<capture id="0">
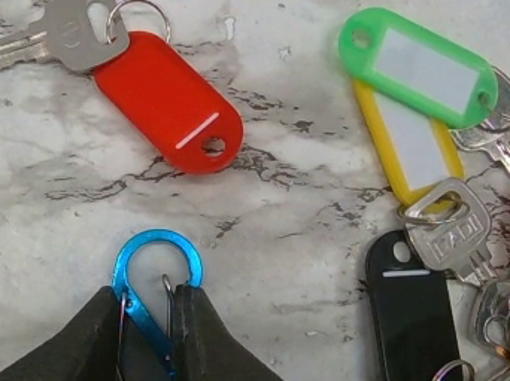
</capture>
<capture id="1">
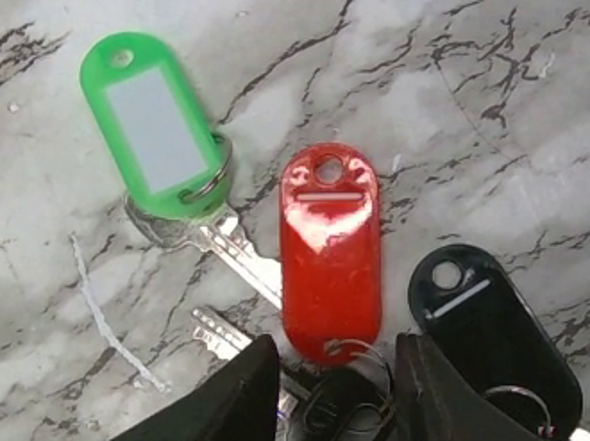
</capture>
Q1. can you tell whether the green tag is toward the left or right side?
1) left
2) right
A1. 1

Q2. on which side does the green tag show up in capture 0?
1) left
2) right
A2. 2

